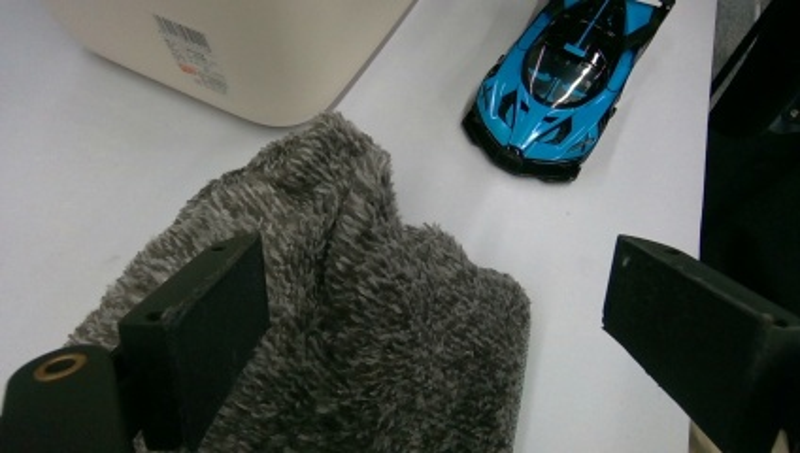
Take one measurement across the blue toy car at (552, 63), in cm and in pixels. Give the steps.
Physical size ~ 6.3 cm
Endpoints: (515, 43), (615, 99)
Size in the image = sqrt((615 - 515)**2 + (99 - 43)**2) = 115 px
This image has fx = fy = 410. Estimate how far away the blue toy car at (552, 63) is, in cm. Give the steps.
Depth = focal length * physical size / size in the image = 410 * 6.3 / 115 = 22.5 cm
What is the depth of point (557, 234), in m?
0.20
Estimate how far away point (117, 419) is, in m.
0.05
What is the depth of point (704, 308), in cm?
6.9
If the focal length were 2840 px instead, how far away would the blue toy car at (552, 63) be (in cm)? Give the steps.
Depth = focal length * physical size / size in the image = 2840 * 6.3 / 115 = 155.6 cm
